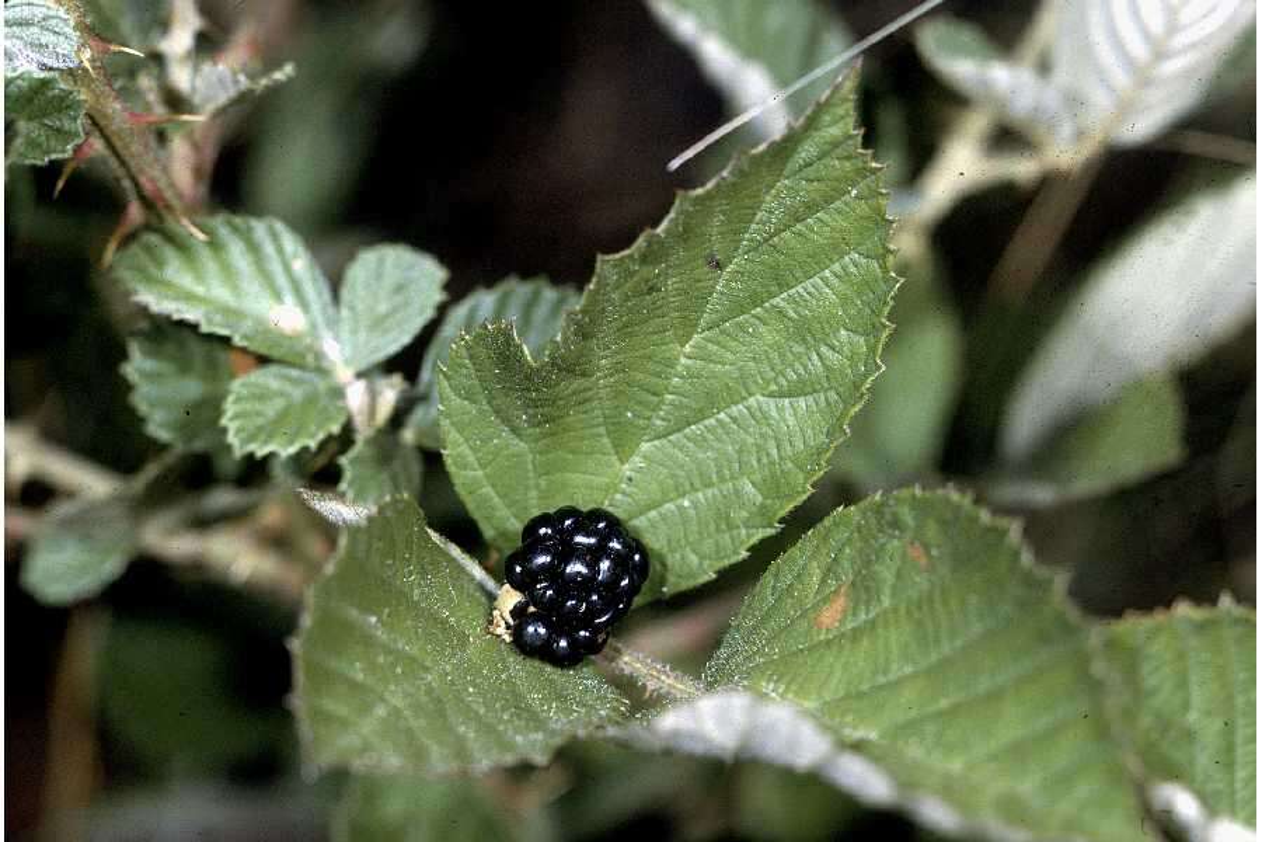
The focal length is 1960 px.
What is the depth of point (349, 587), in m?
0.180
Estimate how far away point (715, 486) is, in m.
0.212
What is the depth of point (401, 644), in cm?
18.7
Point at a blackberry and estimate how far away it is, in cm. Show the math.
Location: (568, 584)
Edges: (520, 651), (617, 518)
Span in the image = √((617 - 520)² + (651 - 518)²) = 165 px
Actual span ≈ 1.7 cm
Depth = focal length × actual span / span in the image = 1960 × 1.7 / 165 = 20.2 cm
